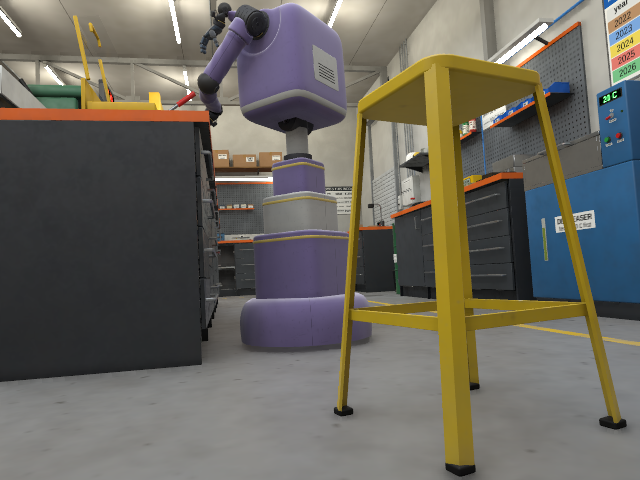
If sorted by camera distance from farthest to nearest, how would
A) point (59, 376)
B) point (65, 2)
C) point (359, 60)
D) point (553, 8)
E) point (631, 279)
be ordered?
point (359, 60), point (65, 2), point (553, 8), point (631, 279), point (59, 376)

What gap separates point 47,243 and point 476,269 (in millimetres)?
2927

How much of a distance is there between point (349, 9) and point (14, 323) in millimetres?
5314

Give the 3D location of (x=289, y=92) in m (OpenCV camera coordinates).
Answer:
(-0.124, -0.599, 1.964)

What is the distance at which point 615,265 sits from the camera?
7.677 feet

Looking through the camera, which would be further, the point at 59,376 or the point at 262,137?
the point at 262,137

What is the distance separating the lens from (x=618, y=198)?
230.7 cm

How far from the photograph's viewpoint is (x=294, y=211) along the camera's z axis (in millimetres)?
2024

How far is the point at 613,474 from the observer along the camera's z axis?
2.166 ft

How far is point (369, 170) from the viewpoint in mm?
8460

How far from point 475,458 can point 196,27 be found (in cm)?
626.2

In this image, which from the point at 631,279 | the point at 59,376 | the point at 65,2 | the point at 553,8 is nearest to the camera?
the point at 59,376

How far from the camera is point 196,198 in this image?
1.762 metres

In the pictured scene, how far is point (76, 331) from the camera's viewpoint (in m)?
1.605

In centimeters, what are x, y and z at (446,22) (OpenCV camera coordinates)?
(142.2, -244.5, 543.3)

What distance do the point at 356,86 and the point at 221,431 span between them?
7.829 m

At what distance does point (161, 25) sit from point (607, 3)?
479.4 centimetres

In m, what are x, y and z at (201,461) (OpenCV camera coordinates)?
(-0.192, 0.360, 0.785)

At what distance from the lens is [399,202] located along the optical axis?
6945 mm

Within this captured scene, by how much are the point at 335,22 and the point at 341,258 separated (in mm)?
4814

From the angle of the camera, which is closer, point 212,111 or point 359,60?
point 212,111

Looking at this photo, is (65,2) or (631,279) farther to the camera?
(65,2)

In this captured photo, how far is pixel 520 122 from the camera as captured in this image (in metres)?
4.133
